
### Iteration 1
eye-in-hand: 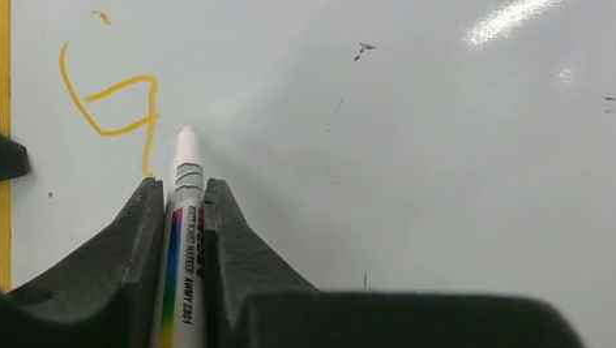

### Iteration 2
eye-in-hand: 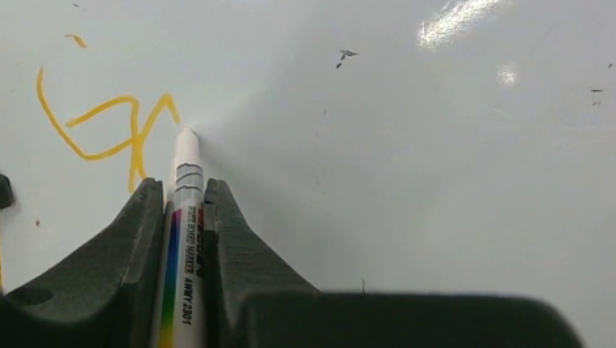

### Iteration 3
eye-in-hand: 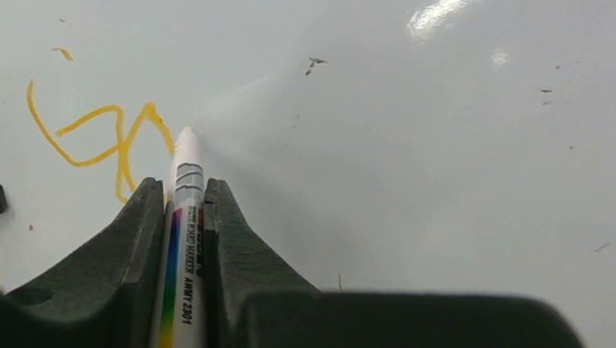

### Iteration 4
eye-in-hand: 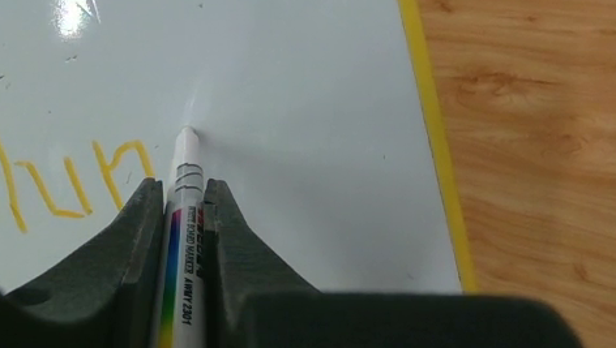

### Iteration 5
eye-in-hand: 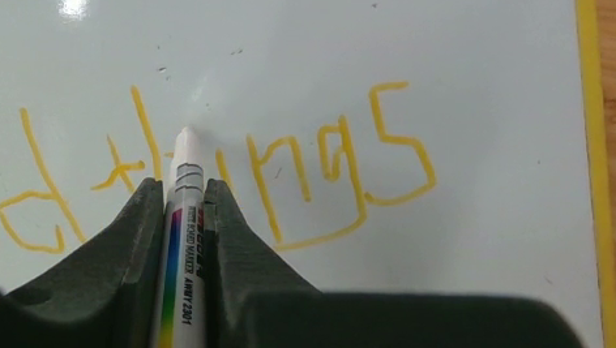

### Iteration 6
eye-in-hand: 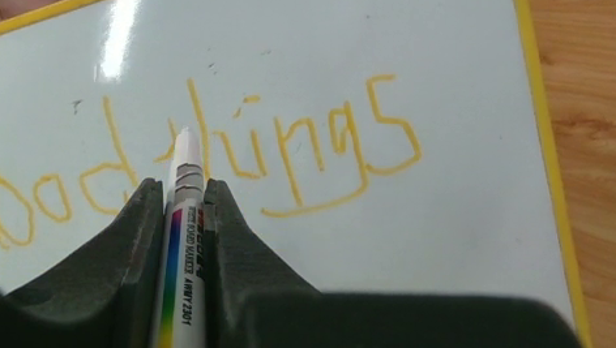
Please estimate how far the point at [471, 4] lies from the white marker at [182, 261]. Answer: ~7.8 in.
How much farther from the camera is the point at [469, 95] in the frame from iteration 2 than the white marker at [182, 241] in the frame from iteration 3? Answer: 2.2 in.
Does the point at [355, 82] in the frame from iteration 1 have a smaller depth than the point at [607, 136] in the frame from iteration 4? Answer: Yes.
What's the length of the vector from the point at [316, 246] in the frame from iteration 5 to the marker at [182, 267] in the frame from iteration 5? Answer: ~4.9 in.
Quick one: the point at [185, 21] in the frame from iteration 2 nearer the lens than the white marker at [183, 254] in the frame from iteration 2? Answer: No.
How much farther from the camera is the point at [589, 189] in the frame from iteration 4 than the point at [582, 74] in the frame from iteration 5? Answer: 5.6 in.
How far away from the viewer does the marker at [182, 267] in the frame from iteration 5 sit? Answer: ~4.0 in.
